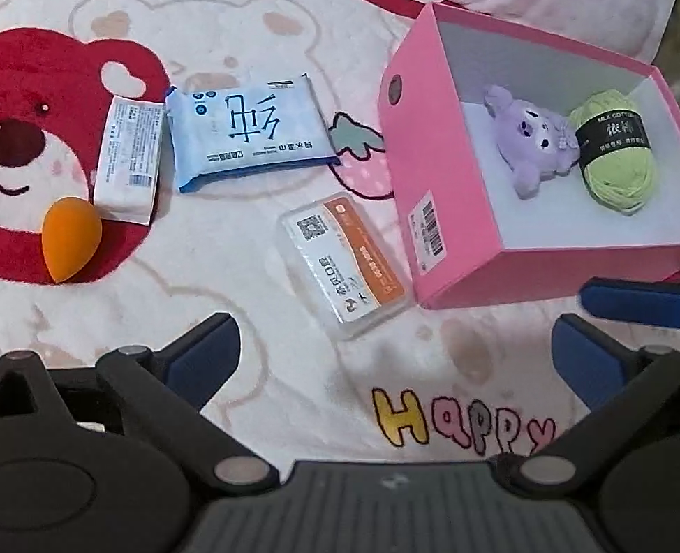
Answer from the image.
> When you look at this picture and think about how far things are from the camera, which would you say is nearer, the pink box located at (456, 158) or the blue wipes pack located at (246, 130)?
the pink box
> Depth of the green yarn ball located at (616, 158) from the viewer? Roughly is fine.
about 0.43 m
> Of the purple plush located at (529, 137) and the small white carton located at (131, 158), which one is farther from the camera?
the purple plush
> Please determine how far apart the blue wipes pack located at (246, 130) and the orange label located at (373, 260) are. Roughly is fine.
about 0.13 m
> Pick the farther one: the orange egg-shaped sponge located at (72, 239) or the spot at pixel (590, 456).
the orange egg-shaped sponge located at (72, 239)
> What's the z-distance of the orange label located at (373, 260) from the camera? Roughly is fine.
about 0.35 m
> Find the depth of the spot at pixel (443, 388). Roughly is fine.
about 0.36 m
